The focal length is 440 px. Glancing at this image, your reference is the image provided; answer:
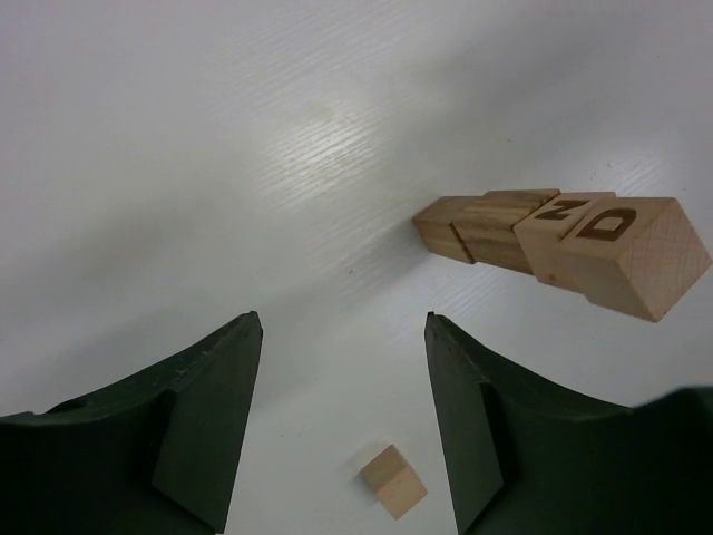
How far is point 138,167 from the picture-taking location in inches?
10.02

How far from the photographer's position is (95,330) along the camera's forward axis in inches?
10.27

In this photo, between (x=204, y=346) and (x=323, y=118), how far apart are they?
204mm

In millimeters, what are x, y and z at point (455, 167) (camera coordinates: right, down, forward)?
(66, -70, 306)

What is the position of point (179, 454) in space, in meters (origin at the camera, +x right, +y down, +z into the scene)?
(-0.034, 0.035, 0.081)

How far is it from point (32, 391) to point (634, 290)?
31.3cm

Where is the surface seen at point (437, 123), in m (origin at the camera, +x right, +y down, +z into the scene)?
(0.052, -0.099, 0.298)

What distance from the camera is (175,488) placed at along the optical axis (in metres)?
0.079

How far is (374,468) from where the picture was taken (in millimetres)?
316

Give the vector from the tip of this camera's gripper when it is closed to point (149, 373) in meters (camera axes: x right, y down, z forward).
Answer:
(-0.038, 0.004, -0.057)

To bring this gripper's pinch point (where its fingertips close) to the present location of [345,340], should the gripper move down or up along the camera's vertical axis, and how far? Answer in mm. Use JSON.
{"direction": "down", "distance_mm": 32}

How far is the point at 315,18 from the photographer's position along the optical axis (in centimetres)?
26.8

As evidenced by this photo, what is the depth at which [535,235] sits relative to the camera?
0.178 m

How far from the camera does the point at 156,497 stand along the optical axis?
7.3 centimetres

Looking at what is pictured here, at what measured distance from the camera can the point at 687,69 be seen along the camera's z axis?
1.133 feet

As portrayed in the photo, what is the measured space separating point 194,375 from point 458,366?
5.6 centimetres

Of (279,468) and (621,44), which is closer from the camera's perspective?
(279,468)

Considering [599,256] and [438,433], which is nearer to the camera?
[599,256]

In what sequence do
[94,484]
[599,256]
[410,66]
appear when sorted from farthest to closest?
[410,66] > [599,256] > [94,484]

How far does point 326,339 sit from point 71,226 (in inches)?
6.64

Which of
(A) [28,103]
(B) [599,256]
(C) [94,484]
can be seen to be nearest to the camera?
(C) [94,484]

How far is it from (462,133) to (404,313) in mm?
133

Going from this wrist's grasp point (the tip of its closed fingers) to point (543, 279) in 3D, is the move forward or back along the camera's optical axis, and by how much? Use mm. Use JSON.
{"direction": "forward", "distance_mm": 43}

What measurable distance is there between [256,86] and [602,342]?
332 mm

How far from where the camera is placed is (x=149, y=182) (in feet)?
0.844

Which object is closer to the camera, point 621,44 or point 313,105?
point 313,105

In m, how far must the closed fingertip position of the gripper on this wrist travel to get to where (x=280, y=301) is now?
0.146
